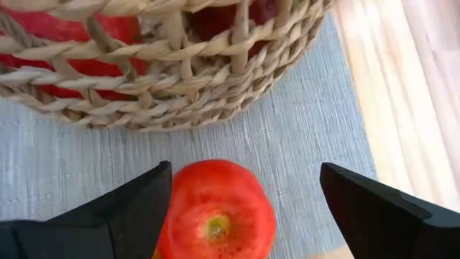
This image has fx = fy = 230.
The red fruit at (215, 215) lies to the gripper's left.
